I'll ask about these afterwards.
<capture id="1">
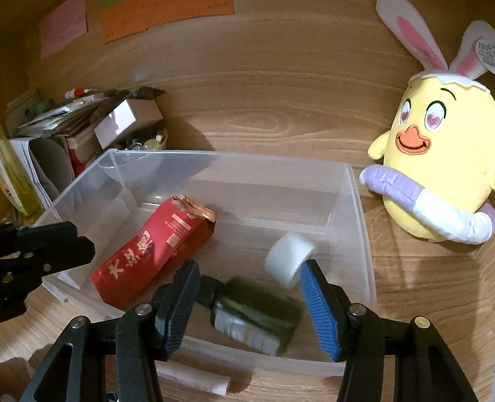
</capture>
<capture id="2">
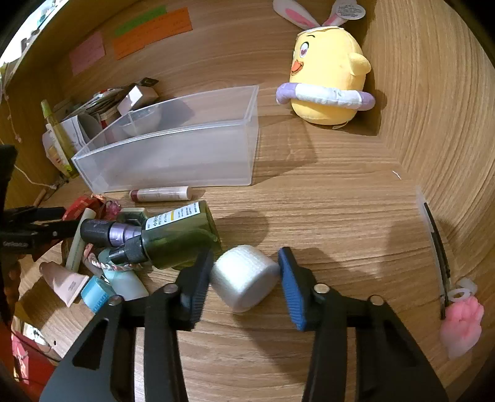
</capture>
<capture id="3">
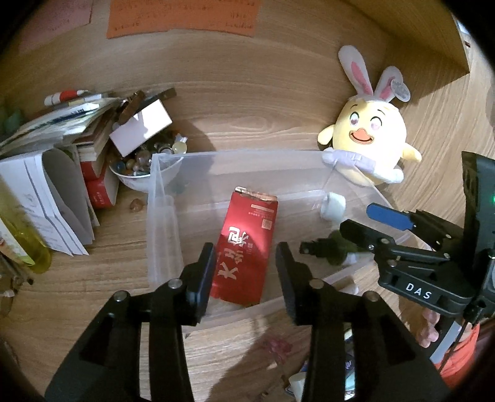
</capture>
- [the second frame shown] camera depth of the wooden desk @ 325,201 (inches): 6.7
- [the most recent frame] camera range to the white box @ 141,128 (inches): 7.0
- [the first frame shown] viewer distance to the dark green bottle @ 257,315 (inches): 5.1
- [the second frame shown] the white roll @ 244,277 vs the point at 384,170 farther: point at 384,170
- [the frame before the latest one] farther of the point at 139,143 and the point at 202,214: point at 139,143
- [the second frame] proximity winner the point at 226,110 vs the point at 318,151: point at 318,151
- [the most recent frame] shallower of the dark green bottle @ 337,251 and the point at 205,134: dark green bottle @ 337,251
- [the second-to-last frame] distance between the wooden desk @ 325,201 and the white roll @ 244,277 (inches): 4.6
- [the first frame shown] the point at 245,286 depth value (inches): 5.8
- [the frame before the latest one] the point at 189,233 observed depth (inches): 4.7
